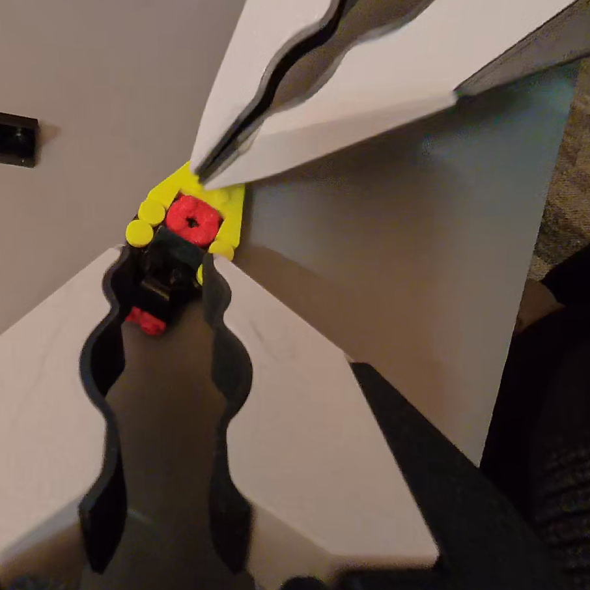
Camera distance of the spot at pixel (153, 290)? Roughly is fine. 14 cm
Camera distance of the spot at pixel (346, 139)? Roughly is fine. 14 cm
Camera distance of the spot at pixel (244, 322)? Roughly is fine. 11 cm
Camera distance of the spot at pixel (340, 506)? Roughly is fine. 7 cm
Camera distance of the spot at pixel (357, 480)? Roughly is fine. 8 cm
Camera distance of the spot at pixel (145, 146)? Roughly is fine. 17 cm
